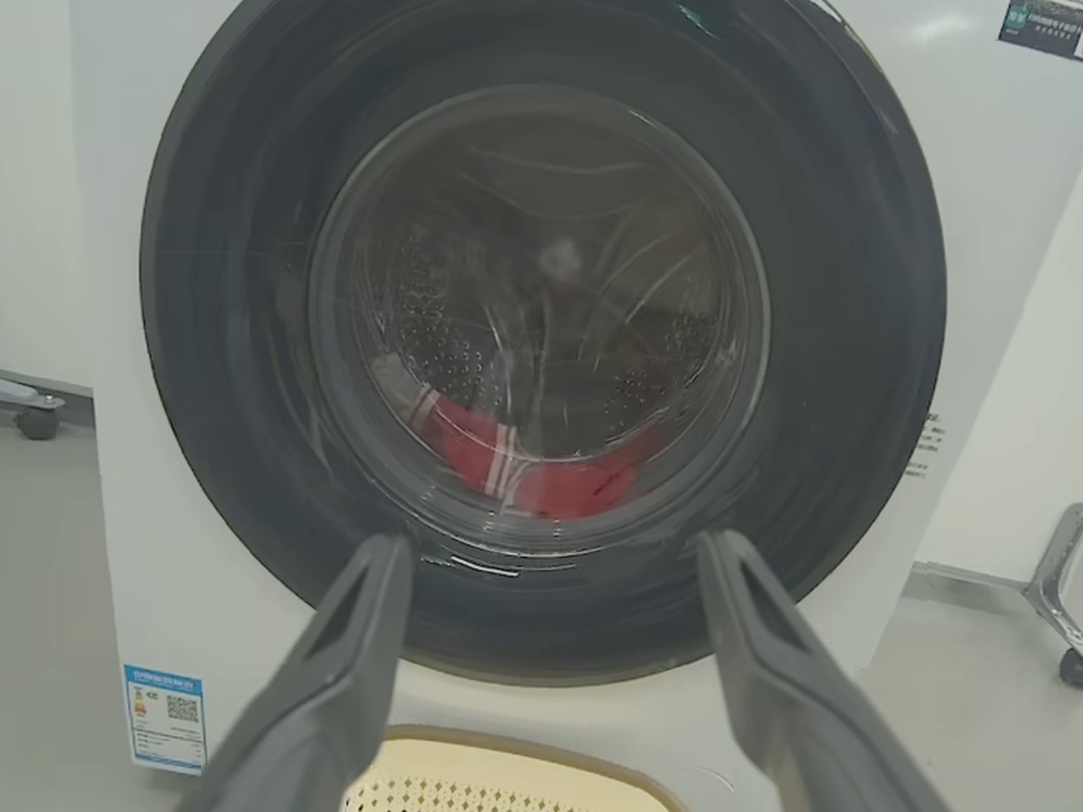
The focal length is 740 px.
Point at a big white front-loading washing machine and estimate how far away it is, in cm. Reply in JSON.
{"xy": [557, 168], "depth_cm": 45.8}
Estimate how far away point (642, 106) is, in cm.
40.3
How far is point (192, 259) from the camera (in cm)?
42.8
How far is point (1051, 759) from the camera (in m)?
0.930
